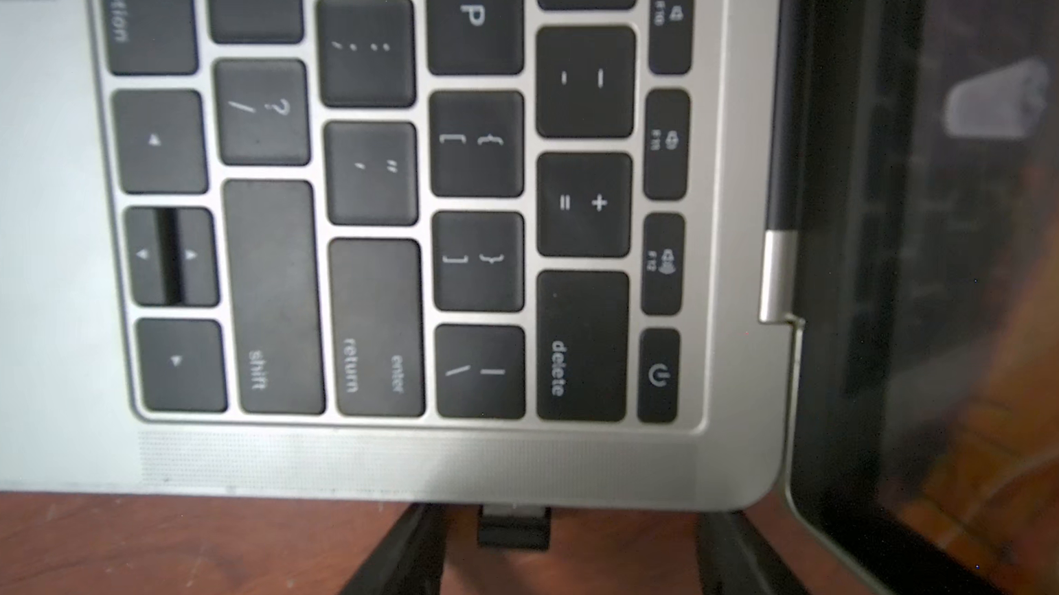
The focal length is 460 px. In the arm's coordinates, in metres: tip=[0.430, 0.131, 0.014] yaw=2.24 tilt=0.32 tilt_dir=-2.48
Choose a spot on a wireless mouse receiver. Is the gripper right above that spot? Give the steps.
Wireless mouse receiver: pixel (514, 526)
Going straight down, the gripper lands at: (575, 522)
Offset right in the picture ≈ -0.012 m
Offset up in the picture ≈ 0.006 m
Picture right, in the arm's axes = (cos(yaw), sin(yaw)) = (cos(2.24), sin(2.24)) = (-0.620, 0.784)
Picture up, in the arm's axes = (-sin(yaw), cos(yaw)) = (-0.784, -0.620)
Move = offset right · picture right + offset up · picture up = -0.012 · (-0.620, 0.784) + 0.006 · (-0.784, -0.620) = (0.003, -0.013) m
Goal = tip + move = (0.430, 0.131) + (0.003, -0.013) = (0.433, 0.118) m
Length of the move = √(0.003² + (-0.013)²) = 0.013 m
Lined up (within 0.02 m)? 0.013 < 0.02, so yes
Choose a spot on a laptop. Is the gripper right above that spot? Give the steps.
Laptop: pixel (434, 459)
Going straight down, the gripper lands at: (575, 522)
Offset right in the picture ≈ -0.024 m
Offset up in the picture ≈ 0.021 m
Picture right, in the arm's axes = (cos(yaw), sin(yaw)) = (cos(2.24), sin(2.24)) = (-0.620, 0.784)
Picture up, in the arm's axes = (-sin(yaw), cos(yaw)) = (-0.784, -0.620)
Move = offset right · picture right + offset up · picture up = -0.024 · (-0.620, 0.784) + 0.021 · (-0.784, -0.620) = (-0.002, -0.032) m
Goal = tip + move = (0.430, 0.131) + (-0.002, -0.032) = (0.428, 0.099) m
Length of the move = √((-0.002)² + (-0.032)²) = 0.032 m
Lined up (within 0.02 m)? 0.032 ≥ 0.02, so no
